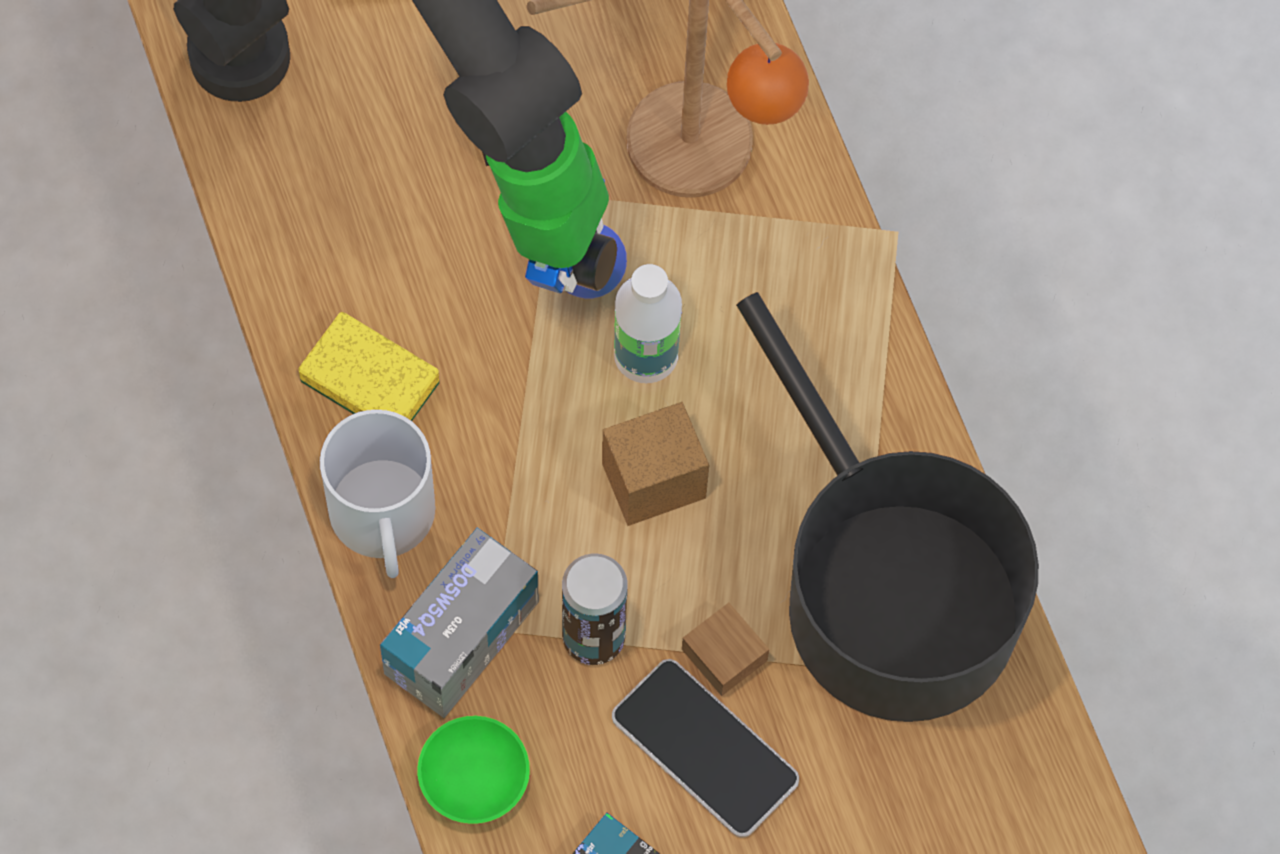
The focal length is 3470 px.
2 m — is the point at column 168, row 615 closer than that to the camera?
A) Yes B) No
B)

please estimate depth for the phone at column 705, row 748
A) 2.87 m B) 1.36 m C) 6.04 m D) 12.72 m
A)

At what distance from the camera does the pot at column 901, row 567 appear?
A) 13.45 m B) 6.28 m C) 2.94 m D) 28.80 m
C)

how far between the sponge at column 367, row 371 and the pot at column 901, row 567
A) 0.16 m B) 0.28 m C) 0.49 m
C)

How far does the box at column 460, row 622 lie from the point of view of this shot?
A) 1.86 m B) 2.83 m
B)

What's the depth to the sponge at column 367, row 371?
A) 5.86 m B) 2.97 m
B)

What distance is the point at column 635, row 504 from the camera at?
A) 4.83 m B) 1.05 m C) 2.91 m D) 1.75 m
C)

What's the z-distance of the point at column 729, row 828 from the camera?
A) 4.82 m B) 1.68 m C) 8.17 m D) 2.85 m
D)

